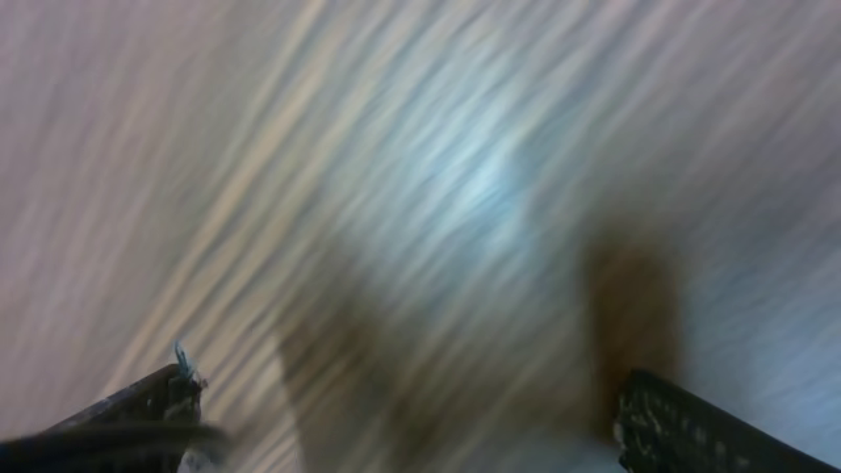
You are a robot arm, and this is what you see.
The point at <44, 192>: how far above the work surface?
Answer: 0 millimeters
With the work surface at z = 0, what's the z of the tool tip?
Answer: 18 millimeters
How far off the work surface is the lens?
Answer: 107 millimeters
